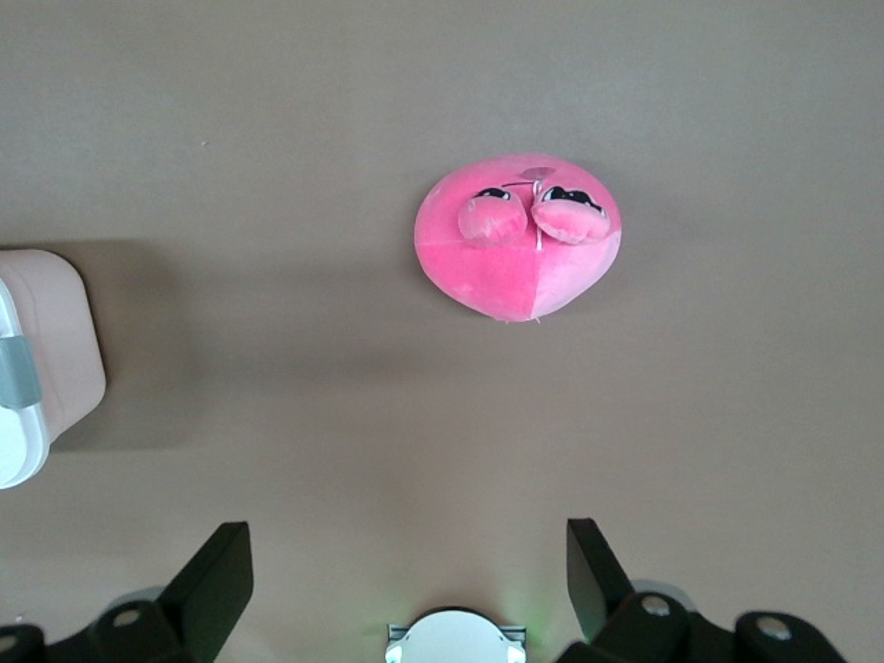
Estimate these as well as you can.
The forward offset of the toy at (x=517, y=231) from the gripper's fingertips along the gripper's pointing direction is 9 inches.
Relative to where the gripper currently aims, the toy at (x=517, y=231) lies 3 inches to the right and 4 inches up.
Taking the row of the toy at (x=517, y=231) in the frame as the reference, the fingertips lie below it.
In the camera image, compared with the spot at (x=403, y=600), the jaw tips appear higher.
